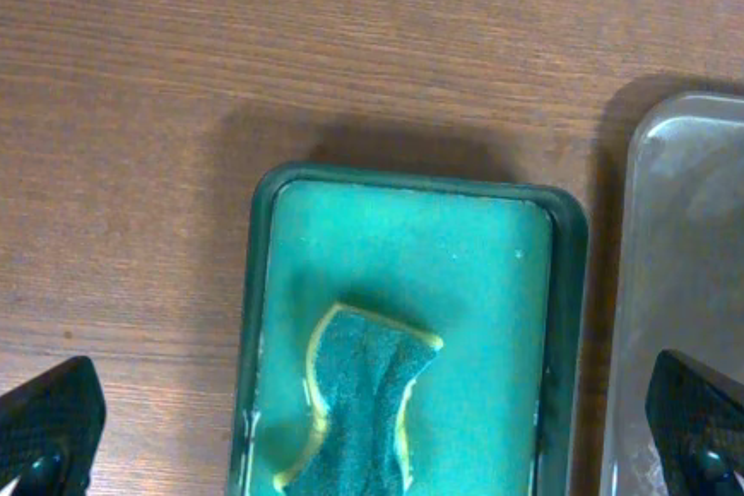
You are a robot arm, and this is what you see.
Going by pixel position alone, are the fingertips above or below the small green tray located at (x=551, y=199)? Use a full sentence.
The fingertips appear below the small green tray located at (x=551, y=199) in the picture.
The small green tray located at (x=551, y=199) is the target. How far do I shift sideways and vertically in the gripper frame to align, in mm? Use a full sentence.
The sideways and vertical offset from the gripper's axis to the small green tray located at (x=551, y=199) is 102 mm to the right and 77 mm down.
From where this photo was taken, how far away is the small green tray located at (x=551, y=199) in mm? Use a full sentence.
Looking through the camera, the small green tray is about 328 mm away.
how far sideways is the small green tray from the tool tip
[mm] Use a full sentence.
The lateral offset of the small green tray from the gripper fingertips is 102 mm to the right.
